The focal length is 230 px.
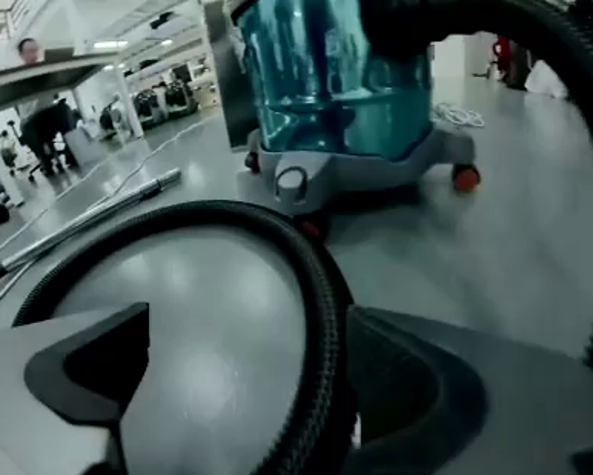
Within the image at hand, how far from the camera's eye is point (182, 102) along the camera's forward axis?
80.45 inches

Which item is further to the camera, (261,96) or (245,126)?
(245,126)

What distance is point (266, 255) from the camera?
0.32 meters

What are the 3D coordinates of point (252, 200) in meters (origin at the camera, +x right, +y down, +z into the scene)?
(-0.084, -0.071, 0.443)

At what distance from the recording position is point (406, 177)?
306mm

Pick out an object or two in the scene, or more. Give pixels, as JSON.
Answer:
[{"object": "hose", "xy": [321, 305]}]

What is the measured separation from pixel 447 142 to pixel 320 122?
20.6cm

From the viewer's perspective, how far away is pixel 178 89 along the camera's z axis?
78.22 inches

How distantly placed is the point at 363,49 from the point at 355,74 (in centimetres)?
2.8

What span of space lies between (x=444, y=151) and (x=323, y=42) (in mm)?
243

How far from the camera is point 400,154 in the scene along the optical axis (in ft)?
0.96

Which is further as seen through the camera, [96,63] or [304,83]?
[96,63]

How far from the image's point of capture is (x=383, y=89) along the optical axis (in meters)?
0.23

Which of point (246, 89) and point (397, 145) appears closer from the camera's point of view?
point (397, 145)

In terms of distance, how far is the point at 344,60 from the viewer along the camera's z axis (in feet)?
0.70

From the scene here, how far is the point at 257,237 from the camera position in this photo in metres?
0.34

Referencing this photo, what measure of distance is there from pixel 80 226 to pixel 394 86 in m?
0.67

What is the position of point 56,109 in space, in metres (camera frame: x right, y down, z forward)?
(-1.926, -0.976, 1.072)
